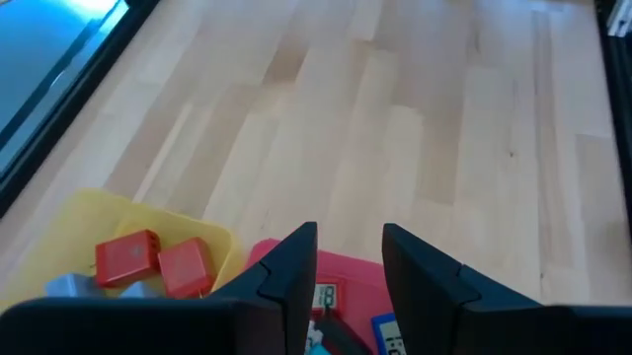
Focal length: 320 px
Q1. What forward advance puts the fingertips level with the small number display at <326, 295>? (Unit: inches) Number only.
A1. 6.5

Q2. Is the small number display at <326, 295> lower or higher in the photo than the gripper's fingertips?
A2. lower

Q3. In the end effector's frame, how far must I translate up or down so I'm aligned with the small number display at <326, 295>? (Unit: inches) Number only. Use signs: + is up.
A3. -6.3

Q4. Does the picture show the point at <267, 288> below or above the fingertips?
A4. below

